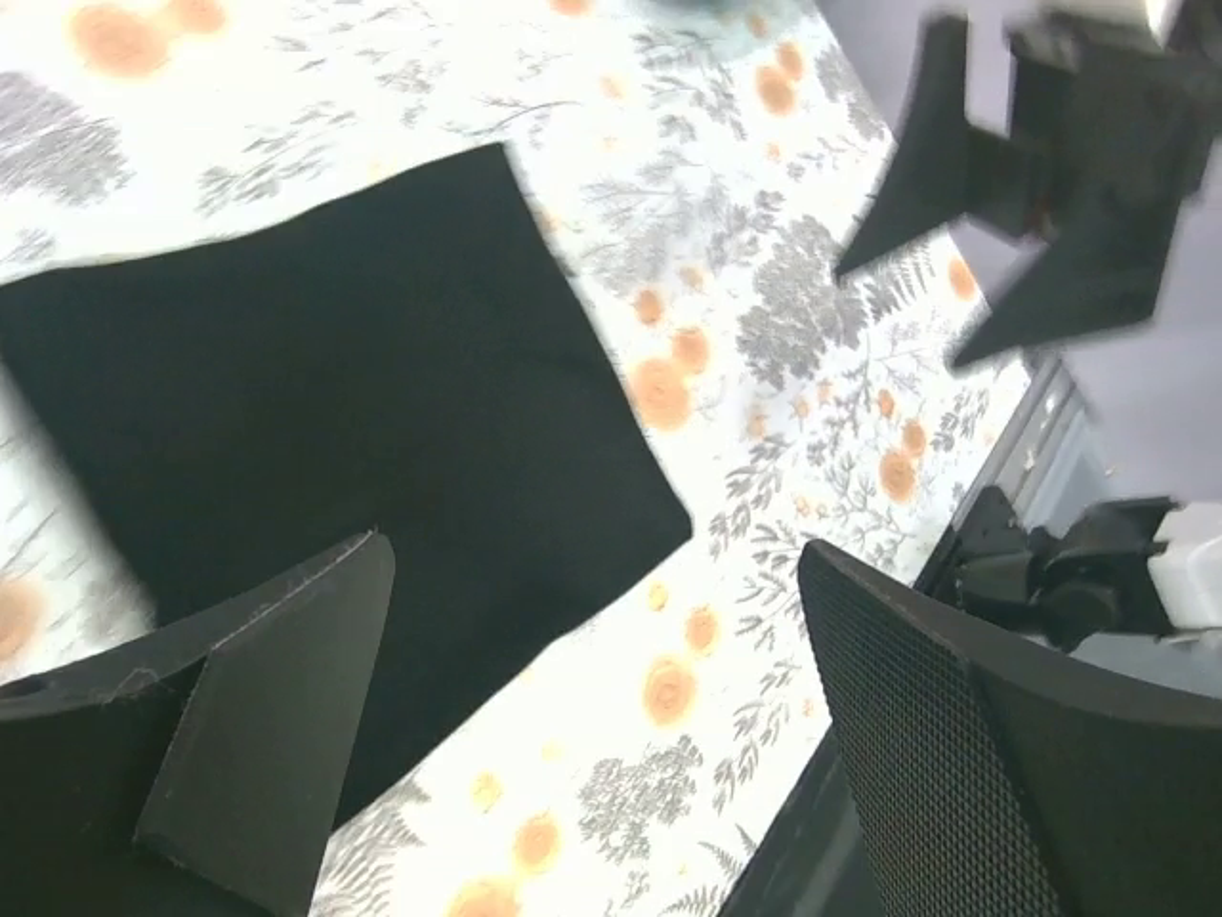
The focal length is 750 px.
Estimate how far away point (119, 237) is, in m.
0.316
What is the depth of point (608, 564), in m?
0.409
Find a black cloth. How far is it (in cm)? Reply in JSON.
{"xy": [384, 362], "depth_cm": 36.4}
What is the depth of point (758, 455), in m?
0.484
